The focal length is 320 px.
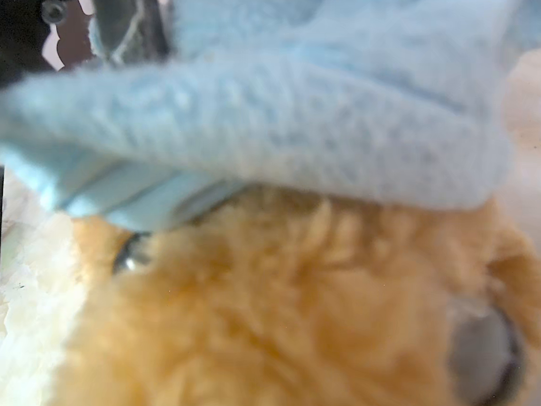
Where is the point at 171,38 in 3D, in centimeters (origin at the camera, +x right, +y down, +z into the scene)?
(-1.8, -2.7, 5.6)

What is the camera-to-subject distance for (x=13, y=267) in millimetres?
293

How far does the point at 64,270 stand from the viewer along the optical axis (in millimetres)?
267

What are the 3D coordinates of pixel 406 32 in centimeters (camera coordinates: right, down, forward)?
(2.1, -2.4, 5.1)

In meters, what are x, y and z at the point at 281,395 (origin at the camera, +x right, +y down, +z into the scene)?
(0.001, 0.027, 0.047)

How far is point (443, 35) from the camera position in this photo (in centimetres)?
5.2

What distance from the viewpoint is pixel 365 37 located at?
1.97 inches

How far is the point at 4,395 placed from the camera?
0.209 metres

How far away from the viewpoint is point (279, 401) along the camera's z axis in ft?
0.152

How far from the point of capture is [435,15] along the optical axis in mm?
52

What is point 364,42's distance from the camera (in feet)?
0.163

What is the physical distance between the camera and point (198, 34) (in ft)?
0.183
